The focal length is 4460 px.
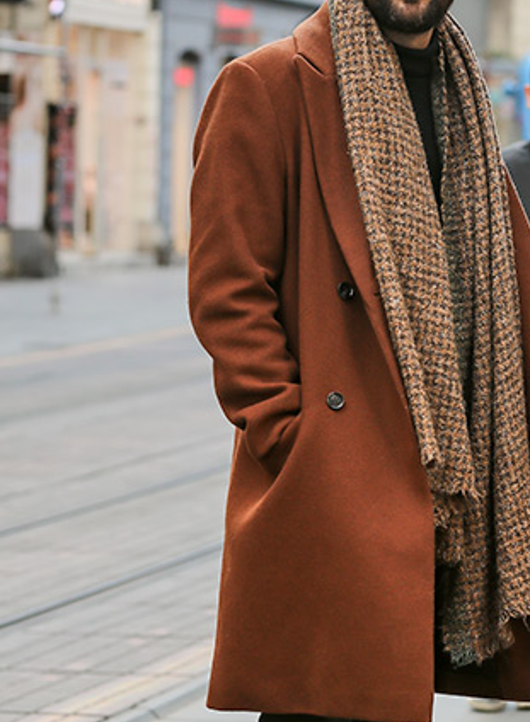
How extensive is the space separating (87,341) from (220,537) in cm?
1919

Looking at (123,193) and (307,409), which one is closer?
(307,409)

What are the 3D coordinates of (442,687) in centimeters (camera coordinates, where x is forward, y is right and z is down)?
(760, 30, 56)

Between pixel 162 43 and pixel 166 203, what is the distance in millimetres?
2408

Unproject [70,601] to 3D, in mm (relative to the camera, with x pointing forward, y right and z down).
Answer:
(16533, -721, 895)

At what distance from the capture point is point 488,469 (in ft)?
23.9

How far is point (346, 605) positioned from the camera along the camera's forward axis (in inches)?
277

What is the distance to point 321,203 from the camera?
23.5 feet

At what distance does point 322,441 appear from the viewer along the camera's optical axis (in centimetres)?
700

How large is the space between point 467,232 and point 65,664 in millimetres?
7255

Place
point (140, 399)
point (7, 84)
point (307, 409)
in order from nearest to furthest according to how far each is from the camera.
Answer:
point (307, 409) < point (140, 399) < point (7, 84)

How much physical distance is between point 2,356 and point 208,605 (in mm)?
18893

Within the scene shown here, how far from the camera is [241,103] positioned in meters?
7.13

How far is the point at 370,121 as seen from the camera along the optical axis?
715 centimetres

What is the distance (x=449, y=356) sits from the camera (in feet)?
23.4

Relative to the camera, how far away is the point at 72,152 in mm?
57033

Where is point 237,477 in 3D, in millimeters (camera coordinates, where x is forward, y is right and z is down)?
(7244, -44, 190)

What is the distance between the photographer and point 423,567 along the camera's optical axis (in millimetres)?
7058

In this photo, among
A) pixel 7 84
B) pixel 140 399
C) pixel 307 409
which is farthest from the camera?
pixel 7 84

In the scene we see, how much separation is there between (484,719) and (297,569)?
5.87 meters

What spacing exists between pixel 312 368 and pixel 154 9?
56.6 m

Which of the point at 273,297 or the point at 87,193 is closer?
the point at 273,297

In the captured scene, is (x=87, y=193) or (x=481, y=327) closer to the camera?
(x=481, y=327)
